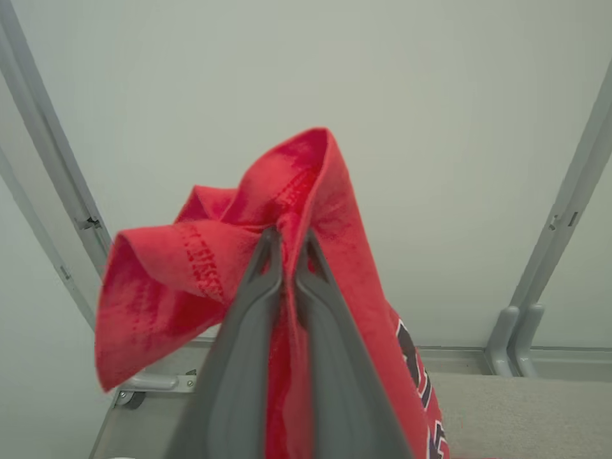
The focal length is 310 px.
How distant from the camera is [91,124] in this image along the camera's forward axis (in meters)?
0.44

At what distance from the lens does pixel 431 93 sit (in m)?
0.41

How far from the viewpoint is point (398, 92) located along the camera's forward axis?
41.4cm

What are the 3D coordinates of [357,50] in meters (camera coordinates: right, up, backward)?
(0.066, 0.227, -0.387)

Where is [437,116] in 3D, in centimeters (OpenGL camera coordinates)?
(18.0, 15.5, -43.0)

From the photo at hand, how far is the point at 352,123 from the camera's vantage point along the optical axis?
0.44 m

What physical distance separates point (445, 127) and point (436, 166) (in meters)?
0.06

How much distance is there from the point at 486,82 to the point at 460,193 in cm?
16.2

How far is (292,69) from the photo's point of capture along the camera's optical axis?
399mm

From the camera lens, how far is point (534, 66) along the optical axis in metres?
0.40

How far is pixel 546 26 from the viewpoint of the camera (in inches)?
14.69

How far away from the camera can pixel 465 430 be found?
0.40 metres

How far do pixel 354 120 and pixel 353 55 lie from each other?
8.2cm

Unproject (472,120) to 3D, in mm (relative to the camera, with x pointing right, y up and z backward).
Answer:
(227, 150, -432)

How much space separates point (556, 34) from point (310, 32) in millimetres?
301

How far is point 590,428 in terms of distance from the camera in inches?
14.85

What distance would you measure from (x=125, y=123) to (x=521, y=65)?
550mm
